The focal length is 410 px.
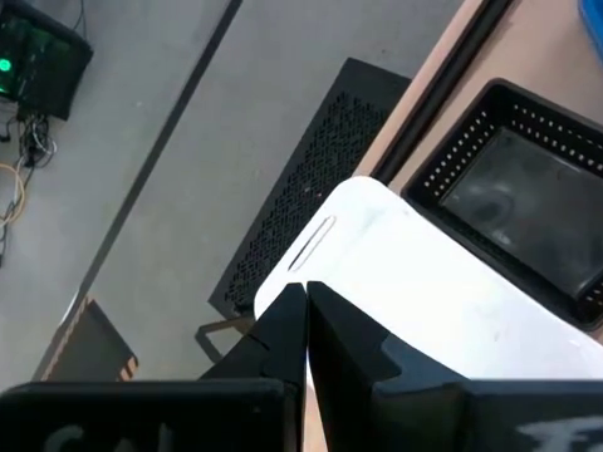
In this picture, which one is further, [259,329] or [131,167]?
[131,167]

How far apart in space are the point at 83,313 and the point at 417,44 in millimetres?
1935

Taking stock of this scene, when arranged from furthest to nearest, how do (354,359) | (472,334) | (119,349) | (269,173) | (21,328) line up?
(21,328)
(119,349)
(269,173)
(472,334)
(354,359)

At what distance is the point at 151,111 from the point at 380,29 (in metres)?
1.151

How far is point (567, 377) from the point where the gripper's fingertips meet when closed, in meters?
0.201

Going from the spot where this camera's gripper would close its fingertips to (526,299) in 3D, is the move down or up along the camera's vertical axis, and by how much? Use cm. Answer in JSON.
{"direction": "down", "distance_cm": 2.4}

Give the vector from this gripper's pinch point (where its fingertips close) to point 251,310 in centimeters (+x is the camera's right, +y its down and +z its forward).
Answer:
(-10.5, 15.7, 73.2)

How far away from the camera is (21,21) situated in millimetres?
1988

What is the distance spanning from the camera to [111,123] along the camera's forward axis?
2110 millimetres

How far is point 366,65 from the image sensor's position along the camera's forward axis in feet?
2.645

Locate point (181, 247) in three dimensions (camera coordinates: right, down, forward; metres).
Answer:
(-0.526, 0.096, 1.736)

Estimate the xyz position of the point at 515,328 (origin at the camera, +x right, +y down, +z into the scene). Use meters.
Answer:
(0.133, 0.064, 0.265)

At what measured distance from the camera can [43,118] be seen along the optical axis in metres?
2.416

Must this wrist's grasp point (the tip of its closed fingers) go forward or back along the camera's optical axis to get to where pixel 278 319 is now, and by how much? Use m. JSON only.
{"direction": "back", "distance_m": 0.029}

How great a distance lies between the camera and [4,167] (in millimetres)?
2588

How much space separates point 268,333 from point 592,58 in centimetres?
43.4

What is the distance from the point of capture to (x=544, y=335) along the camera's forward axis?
9.70 inches

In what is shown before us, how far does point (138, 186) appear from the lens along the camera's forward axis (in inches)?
75.94

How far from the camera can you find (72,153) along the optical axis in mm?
2248

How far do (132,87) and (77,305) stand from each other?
1.187 m

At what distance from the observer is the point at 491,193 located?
0.365 m

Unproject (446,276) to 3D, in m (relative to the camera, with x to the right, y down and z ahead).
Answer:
(0.100, 0.035, 0.291)

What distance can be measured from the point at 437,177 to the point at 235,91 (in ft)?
4.981

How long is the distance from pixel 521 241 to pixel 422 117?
0.163 meters

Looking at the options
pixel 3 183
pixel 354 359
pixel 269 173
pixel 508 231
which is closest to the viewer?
pixel 354 359

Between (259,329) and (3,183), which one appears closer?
(259,329)

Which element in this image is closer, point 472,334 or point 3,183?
point 472,334
